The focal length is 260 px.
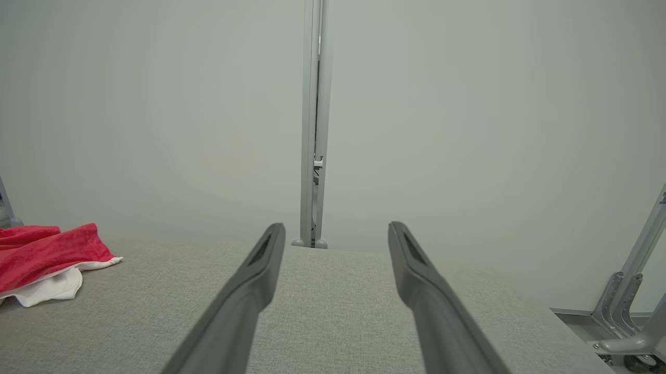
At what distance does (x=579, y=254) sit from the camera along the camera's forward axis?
0.737m

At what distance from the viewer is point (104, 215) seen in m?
0.780

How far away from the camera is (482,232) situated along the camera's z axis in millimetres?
735

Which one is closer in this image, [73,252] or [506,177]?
[73,252]

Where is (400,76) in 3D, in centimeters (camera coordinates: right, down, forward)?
(17.5, -27.5, 63.4)

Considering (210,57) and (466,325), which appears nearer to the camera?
(466,325)

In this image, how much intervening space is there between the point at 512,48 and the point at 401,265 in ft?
2.479

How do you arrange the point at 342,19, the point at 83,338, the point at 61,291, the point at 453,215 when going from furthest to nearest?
1. the point at 453,215
2. the point at 342,19
3. the point at 61,291
4. the point at 83,338

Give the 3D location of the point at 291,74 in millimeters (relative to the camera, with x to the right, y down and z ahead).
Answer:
(-99, -288, 650)

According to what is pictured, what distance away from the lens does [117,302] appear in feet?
0.986

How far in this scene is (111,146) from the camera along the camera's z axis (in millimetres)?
720

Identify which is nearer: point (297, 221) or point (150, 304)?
point (150, 304)

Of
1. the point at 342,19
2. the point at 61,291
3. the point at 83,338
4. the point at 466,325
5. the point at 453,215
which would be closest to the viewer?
the point at 466,325

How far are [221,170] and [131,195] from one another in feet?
0.973

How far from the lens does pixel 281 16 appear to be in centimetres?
61.1

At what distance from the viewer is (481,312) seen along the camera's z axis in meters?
0.348

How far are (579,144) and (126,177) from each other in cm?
126.2

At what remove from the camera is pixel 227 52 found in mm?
640

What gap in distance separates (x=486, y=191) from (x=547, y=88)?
294 millimetres

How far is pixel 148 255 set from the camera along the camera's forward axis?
41.3 cm

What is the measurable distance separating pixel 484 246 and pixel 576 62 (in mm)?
529

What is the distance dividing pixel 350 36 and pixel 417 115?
10.02 inches

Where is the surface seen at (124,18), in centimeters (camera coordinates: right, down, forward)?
(-51.6, -42.3, 61.6)
